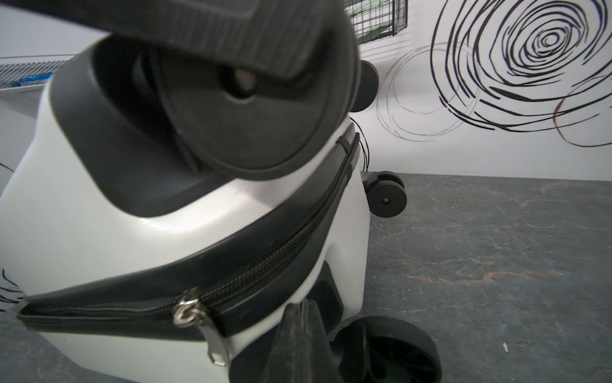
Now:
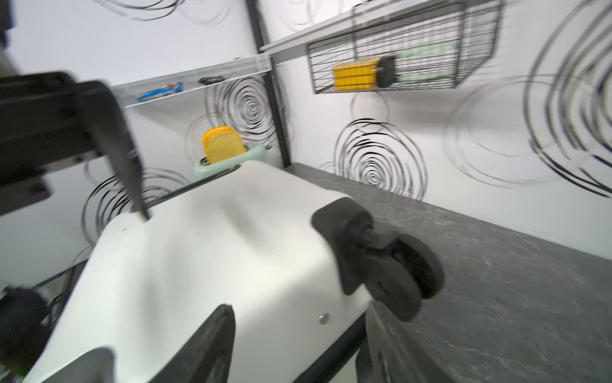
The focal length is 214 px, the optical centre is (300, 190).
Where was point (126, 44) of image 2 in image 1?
out of view
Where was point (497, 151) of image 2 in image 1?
[418, 111]
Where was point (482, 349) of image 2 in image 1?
[457, 256]
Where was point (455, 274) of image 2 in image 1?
[414, 213]
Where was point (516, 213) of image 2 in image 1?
[440, 160]
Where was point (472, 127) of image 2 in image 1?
[398, 94]
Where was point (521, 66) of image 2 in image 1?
[424, 38]
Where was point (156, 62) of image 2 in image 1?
[40, 44]
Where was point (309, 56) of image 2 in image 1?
hidden
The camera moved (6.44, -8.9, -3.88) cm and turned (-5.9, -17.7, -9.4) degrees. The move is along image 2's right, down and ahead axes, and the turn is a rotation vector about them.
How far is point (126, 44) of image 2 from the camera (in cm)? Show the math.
Same point in image 1: out of view, so can't triangulate
Estimated depth ≈ 57.6 cm
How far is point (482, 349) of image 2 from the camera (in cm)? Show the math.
Same point in image 1: (457, 256)
Lens distortion: small, but non-square pixels can throw off triangulation
Estimated depth ≈ 28.5 cm
